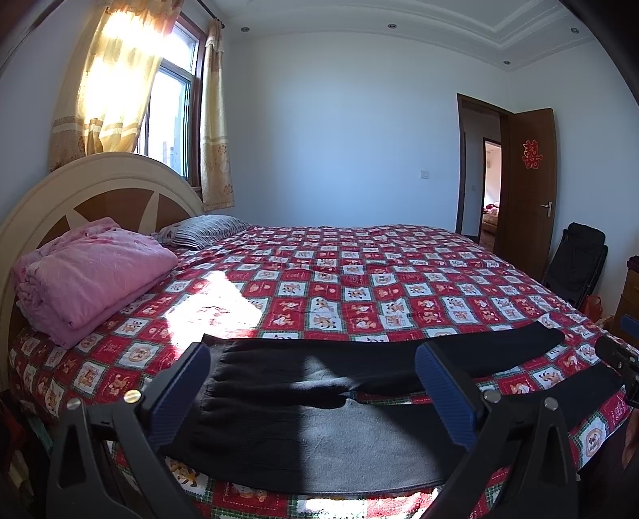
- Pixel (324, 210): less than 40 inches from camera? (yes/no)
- no
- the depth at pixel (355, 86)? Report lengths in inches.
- 70.3 inches
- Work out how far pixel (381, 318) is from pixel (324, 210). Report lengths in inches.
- 66.9 inches
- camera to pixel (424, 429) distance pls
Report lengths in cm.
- 23.3 centimeters
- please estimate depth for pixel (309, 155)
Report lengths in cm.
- 198.5 centimeters
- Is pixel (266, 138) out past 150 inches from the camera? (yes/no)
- no
